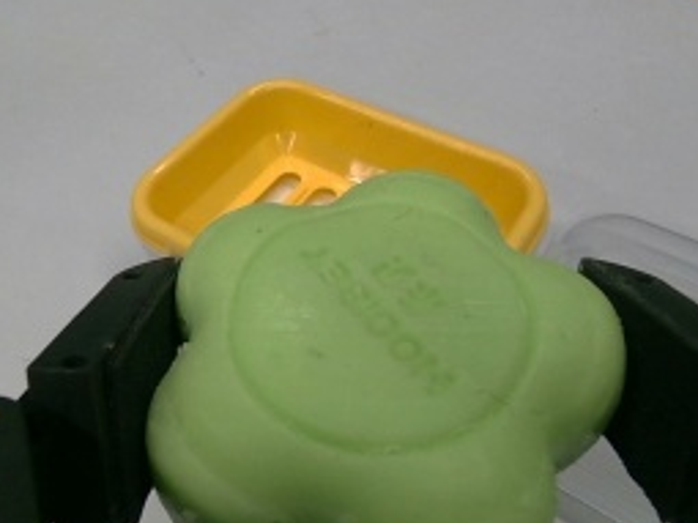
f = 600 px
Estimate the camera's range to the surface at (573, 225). Measured from the camera, the surface at (573, 225) is 23.6cm away.
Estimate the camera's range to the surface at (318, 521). Measured from the camera, the surface at (318, 521) is 6.4cm away.
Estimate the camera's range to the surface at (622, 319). Measured from the camera, the surface at (622, 319) is 8.5cm away.
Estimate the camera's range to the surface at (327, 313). Measured from the camera, the surface at (327, 313) is 7.2cm away.
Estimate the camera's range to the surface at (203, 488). Measured from the camera, the surface at (203, 488) is 6.5cm away.
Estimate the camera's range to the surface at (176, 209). Measured from the camera, the surface at (176, 209) is 22.3cm away.
